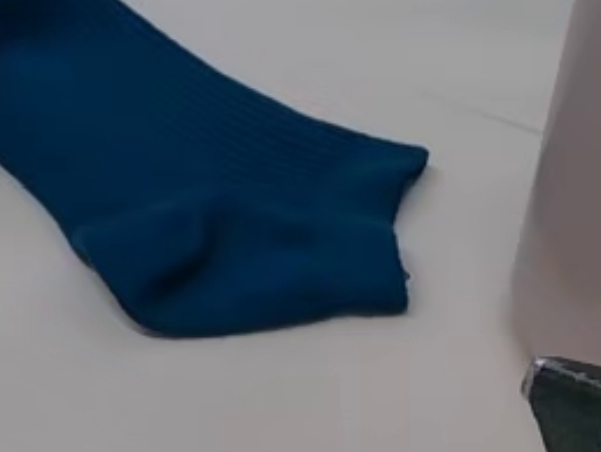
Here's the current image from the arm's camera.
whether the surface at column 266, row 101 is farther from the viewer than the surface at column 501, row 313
Yep

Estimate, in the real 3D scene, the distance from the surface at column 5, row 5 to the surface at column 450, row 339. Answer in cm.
18.5 centimeters

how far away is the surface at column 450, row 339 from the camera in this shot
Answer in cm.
21.8 centimeters

